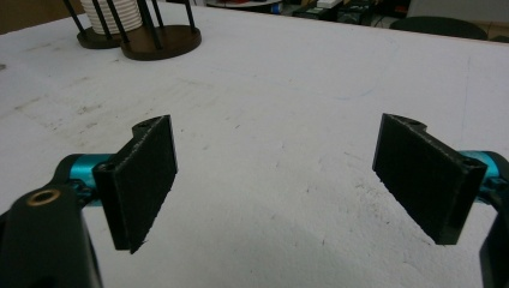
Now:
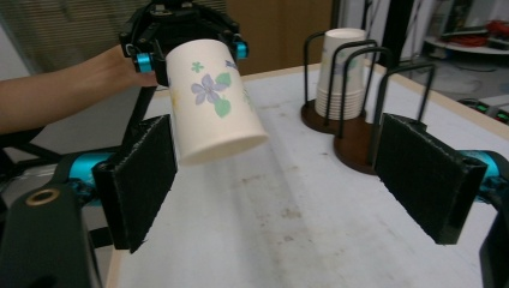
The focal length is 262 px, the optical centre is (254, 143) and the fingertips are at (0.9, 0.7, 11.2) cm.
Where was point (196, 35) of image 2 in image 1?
out of view
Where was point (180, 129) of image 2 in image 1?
out of view
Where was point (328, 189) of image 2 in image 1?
[126, 80]
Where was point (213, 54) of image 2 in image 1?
out of view
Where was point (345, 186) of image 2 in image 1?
[144, 73]
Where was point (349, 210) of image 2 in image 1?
[152, 85]
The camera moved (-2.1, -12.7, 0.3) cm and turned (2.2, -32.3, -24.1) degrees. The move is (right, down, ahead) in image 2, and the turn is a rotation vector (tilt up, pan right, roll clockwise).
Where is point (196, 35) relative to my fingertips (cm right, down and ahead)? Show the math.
In image 1: out of view, so can't triangulate
Estimated depth ~ 26.1 cm
Right of the camera = (x - centre x) * depth / focal length = (196 - 254) * 26.1 / 262 = -5.8 cm
Down from the camera = (y - centre y) * depth / focal length = (35 - 143) * 26.1 / 262 = -10.8 cm
From the fingertips = (right, down, depth) - fingertips = (-5.8, -10.8, 26.1) - (0.9, 0.7, 11.2) = (-6.7, -11.5, 14.9) cm
Would closing now pinch that exact spot? no
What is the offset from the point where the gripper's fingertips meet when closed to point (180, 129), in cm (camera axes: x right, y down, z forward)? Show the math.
In image 1: out of view, so can't triangulate
Estimated depth ~ 17.4 cm
Right of the camera = (x - centre x) * depth / focal length = (180 - 254) * 17.4 / 262 = -4.9 cm
Down from the camera = (y - centre y) * depth / focal length = (129 - 143) * 17.4 / 262 = -0.9 cm
From the fingertips = (right, down, depth) - fingertips = (-4.9, -0.9, 17.4) - (0.9, 0.7, 11.2) = (-5.8, -1.6, 6.2) cm
Would closing now pinch that exact spot? no
